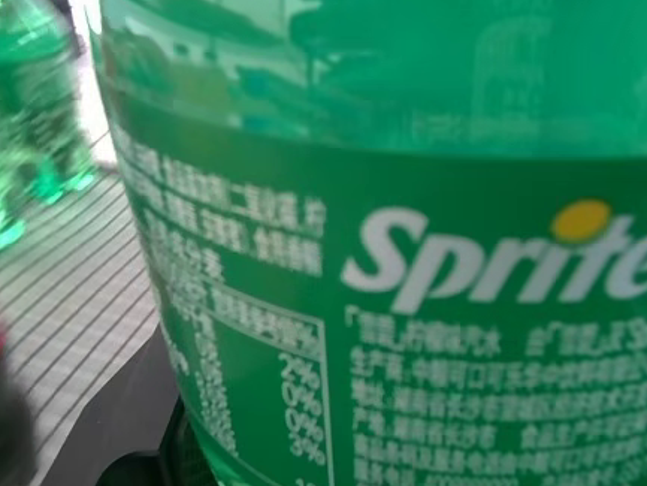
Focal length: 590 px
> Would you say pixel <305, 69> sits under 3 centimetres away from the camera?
Nope
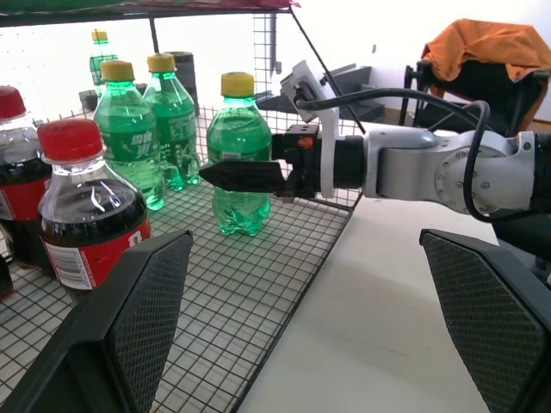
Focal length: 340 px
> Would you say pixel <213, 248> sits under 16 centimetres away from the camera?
Nope
